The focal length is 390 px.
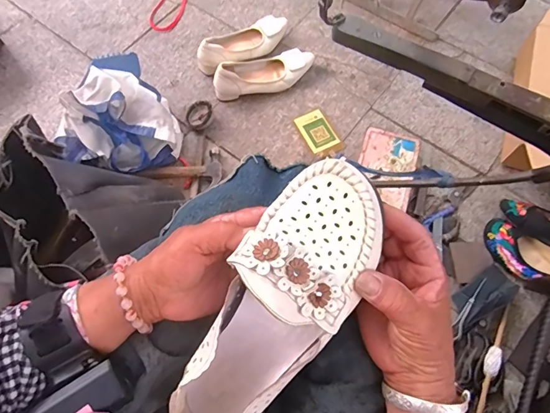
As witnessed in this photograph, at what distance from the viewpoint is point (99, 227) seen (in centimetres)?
56.7

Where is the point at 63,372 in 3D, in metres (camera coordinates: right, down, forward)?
(-0.154, 0.121, 0.285)

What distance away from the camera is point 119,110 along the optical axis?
0.765 meters

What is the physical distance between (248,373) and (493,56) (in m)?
0.969

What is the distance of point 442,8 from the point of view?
100.9 centimetres

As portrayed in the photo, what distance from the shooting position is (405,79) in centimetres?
92.4

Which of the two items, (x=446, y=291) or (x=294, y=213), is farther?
(x=446, y=291)

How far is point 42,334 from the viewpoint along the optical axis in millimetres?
273

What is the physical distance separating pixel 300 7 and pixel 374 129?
424mm

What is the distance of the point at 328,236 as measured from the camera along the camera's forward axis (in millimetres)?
269

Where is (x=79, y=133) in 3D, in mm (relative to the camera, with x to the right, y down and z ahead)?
(-365, -136, 732)

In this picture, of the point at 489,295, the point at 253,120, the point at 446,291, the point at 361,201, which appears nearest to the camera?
the point at 361,201

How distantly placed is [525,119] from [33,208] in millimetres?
660

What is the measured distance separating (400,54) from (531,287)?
0.561 metres

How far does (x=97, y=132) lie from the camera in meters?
0.739

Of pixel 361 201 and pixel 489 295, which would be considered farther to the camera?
pixel 489 295

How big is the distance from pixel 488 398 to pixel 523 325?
14.6 cm

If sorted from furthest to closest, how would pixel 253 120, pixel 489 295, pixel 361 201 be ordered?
pixel 253 120, pixel 489 295, pixel 361 201

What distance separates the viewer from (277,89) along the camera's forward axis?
90.5 centimetres

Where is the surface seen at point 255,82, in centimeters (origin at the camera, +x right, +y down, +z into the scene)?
(-4.5, -28.2, 89.4)

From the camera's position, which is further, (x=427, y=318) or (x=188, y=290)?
(x=188, y=290)

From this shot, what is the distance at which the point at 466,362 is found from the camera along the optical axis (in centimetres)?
63.2

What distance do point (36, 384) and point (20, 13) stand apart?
1.085 m
